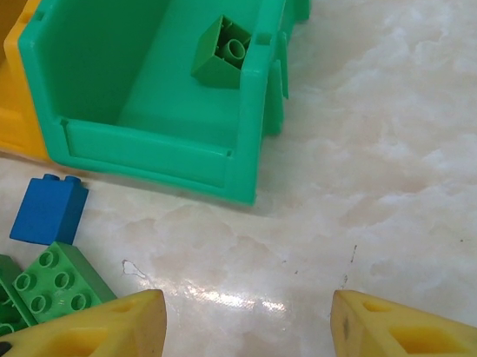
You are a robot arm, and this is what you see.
Relative to the blue brick near (x=49, y=217), is the camera's pointing error a rightward one?
yes
A gripper heading camera-left to come level with the green brick near (x=60, y=285) halts here. Which error is this, overshot or stopped short?
stopped short
Which is safer from a crop that removes the bottom part of the photo, the blue brick near (x=49, y=217) or the green brick near (x=60, y=285)?
the blue brick
